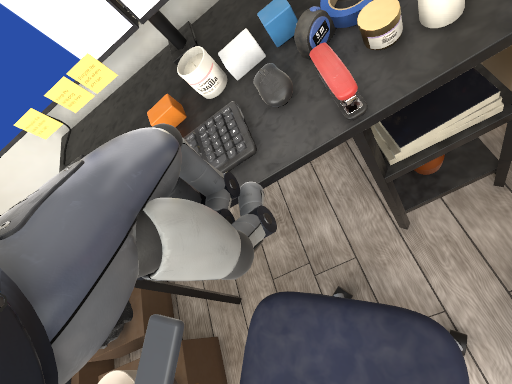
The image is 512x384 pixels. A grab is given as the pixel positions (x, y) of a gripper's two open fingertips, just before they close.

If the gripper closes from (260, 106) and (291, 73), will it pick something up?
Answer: Yes

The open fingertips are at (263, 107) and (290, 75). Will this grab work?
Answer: Yes

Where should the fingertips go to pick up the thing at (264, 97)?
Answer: [[259, 102], [292, 74]]

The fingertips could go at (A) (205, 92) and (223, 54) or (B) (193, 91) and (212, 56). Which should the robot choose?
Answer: B

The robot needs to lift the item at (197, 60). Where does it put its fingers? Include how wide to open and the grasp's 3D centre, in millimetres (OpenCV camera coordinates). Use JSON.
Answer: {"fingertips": [[189, 89], [217, 57]], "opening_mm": 90, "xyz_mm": [-115, -257, 652]}

